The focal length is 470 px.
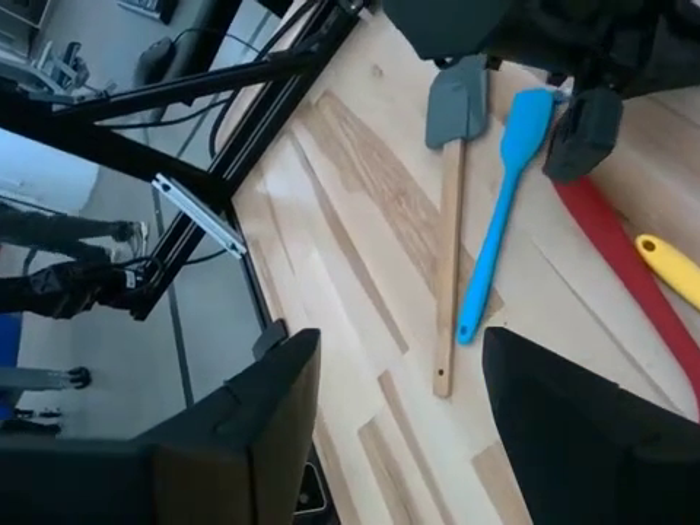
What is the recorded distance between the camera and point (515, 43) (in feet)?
0.839

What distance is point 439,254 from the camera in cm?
39.8

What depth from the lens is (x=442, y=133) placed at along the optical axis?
423 mm

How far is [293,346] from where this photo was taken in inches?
3.63

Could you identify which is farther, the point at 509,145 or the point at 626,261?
the point at 509,145

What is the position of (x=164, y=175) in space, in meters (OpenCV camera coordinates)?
(-0.243, -0.114, 0.620)

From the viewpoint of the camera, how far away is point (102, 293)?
2.407 ft

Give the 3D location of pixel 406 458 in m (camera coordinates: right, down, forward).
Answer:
(0.045, 0.157, 0.374)

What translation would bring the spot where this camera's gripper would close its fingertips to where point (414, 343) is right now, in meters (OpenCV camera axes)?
(0.042, 0.049, 0.288)

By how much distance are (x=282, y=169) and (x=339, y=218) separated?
0.149 meters

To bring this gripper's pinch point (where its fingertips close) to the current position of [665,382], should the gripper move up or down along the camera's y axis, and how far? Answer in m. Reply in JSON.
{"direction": "down", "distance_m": 0.050}

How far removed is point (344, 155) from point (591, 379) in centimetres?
47.6

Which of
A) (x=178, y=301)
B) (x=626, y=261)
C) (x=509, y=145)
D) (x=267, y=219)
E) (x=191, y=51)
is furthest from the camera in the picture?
(x=178, y=301)

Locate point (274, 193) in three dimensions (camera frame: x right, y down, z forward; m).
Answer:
(-0.097, -0.089, 0.611)

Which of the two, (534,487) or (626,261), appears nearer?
(534,487)

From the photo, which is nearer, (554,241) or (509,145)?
(554,241)

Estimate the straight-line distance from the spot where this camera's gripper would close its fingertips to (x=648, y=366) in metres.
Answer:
0.236

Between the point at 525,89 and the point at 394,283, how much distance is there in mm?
196

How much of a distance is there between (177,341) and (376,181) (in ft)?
7.504

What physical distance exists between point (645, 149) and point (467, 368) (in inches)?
7.64

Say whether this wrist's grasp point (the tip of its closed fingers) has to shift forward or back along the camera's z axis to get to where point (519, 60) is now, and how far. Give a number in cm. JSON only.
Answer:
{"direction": "forward", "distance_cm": 16.2}

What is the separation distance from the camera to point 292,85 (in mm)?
609

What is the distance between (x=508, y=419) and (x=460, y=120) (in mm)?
363

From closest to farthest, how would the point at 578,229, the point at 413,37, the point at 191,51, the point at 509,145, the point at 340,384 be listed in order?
1. the point at 413,37
2. the point at 578,229
3. the point at 509,145
4. the point at 340,384
5. the point at 191,51

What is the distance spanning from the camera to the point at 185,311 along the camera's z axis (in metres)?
2.533

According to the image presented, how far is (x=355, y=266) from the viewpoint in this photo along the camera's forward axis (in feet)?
1.550

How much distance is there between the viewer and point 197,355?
7.641 ft
